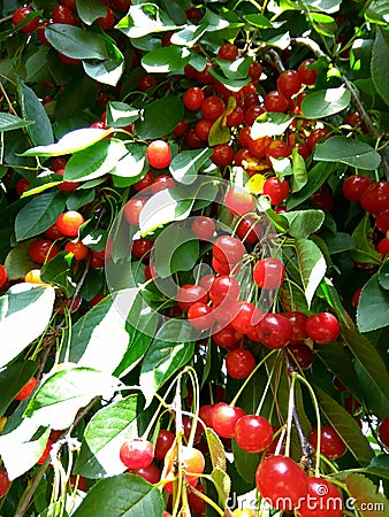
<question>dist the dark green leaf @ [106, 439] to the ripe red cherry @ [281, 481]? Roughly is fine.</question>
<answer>101mm</answer>
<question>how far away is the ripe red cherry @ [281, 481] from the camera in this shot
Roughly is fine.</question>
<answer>407mm</answer>
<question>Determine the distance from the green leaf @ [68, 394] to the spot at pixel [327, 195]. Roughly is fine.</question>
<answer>212mm</answer>
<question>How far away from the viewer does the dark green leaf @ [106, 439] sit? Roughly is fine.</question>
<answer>470mm</answer>
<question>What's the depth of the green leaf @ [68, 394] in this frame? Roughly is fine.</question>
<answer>444mm</answer>
